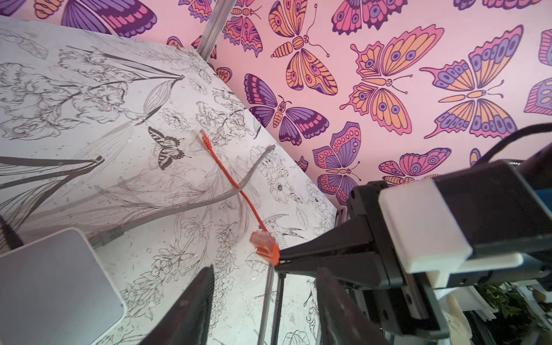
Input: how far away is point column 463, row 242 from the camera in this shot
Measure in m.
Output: 0.072
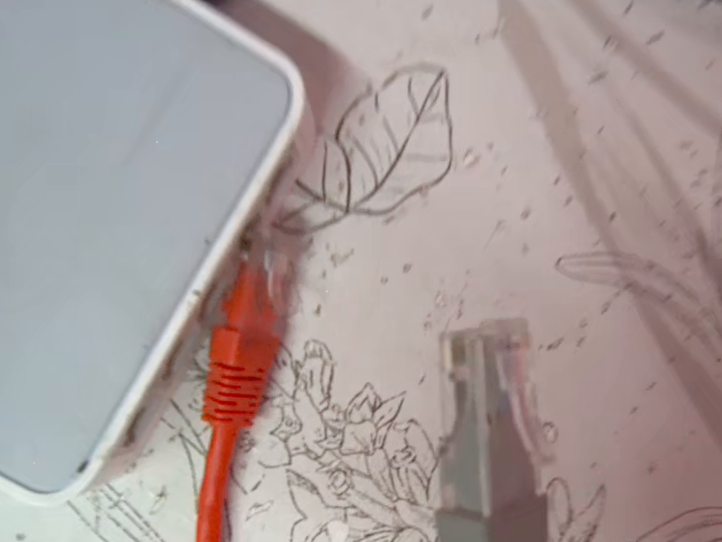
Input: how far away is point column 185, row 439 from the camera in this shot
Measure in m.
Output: 0.169
